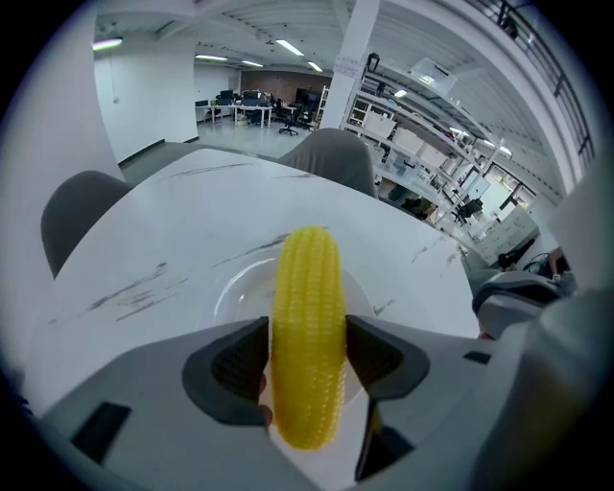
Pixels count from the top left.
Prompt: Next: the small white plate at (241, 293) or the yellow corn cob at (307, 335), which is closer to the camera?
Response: the yellow corn cob

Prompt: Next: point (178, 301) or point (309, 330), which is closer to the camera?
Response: point (309, 330)

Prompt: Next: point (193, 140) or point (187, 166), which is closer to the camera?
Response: point (187, 166)

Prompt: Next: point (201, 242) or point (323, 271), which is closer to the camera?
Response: point (323, 271)

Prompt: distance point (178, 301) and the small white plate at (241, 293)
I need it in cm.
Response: 6.0 centimetres

